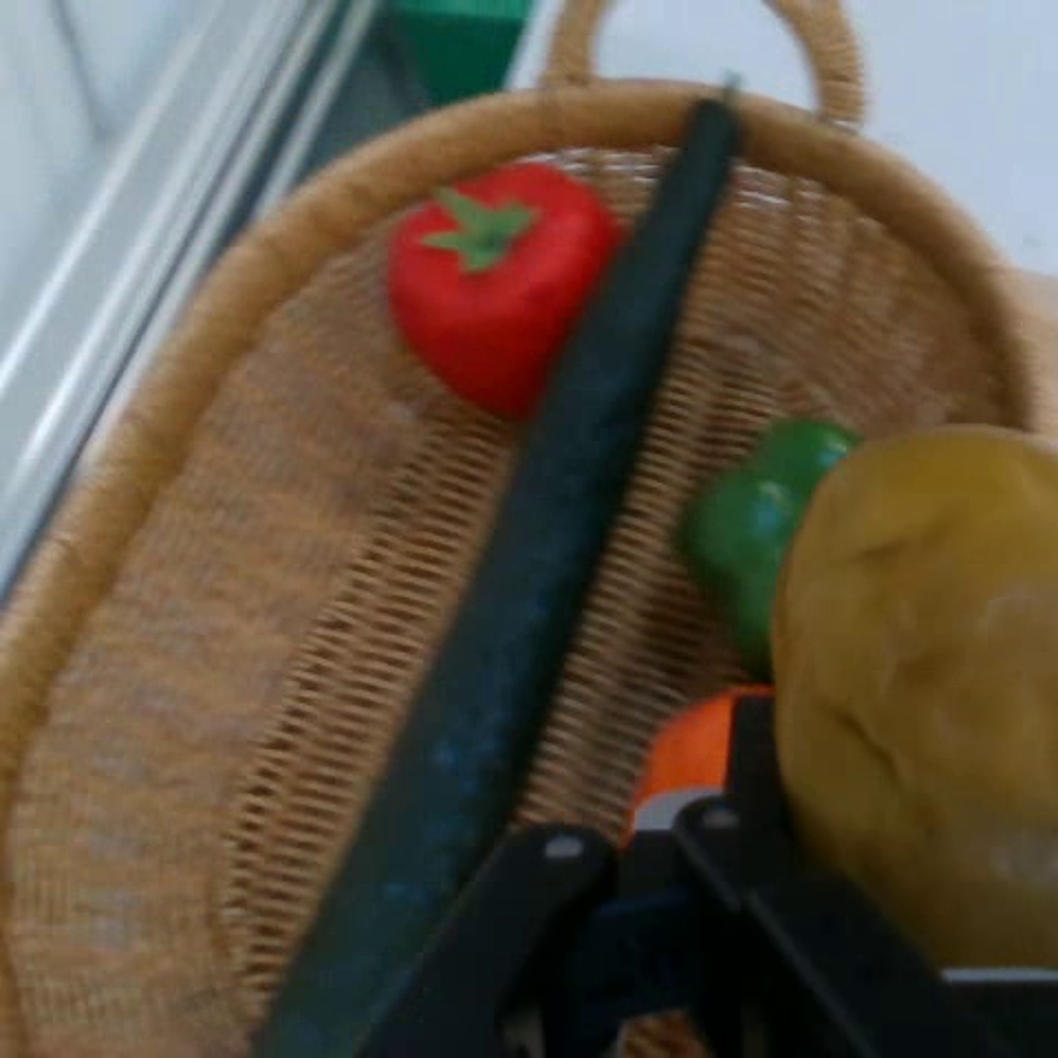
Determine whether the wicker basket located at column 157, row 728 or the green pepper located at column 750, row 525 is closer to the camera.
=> The green pepper.
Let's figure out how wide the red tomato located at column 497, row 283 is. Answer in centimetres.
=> 6.3 centimeters.
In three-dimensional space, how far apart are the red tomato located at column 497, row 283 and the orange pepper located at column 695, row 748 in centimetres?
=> 15.8 centimeters.
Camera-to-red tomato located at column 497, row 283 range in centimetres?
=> 39.5 centimeters.
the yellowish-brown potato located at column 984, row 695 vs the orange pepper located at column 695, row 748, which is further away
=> The orange pepper.
